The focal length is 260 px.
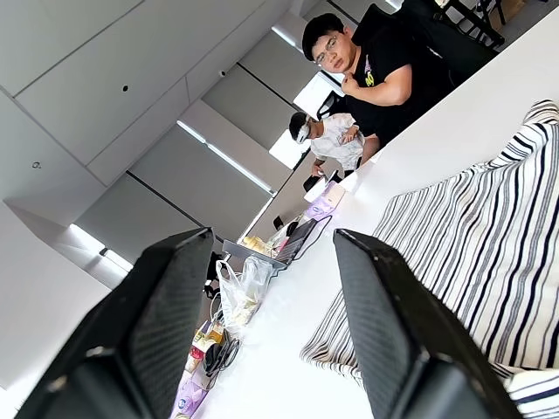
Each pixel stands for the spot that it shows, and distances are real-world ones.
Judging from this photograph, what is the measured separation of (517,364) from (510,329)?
0.024 m

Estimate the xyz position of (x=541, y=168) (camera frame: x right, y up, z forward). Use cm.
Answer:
(23.2, 4.8, 23.1)

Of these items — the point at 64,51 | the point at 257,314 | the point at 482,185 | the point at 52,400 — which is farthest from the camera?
the point at 64,51

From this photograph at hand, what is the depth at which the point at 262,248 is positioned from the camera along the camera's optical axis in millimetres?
1401

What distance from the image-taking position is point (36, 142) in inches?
84.55

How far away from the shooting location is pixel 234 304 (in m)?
0.943

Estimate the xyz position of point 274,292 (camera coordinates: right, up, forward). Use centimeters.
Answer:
(-1.6, -22.9, 86.9)

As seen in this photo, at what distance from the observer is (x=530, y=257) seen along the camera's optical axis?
0.635ft

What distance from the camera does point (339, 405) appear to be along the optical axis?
0.285 m

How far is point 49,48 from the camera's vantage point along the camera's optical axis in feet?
5.826

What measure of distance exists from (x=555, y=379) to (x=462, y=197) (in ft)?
0.801

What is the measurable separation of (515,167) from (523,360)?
195 mm

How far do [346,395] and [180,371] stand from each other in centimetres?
27.5

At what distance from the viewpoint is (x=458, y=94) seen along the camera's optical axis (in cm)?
58.4

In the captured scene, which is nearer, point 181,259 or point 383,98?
point 181,259

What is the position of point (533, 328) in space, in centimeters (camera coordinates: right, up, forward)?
(15.7, -6.5, 16.2)

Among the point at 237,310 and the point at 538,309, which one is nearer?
the point at 538,309

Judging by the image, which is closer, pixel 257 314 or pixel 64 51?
pixel 257 314

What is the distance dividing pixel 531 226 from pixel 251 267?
2.876 ft

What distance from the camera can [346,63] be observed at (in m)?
1.226

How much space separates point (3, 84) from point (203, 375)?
87.80 inches

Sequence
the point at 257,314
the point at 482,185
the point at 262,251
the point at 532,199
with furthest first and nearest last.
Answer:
1. the point at 262,251
2. the point at 257,314
3. the point at 482,185
4. the point at 532,199

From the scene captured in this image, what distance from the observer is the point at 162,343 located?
0.212 ft
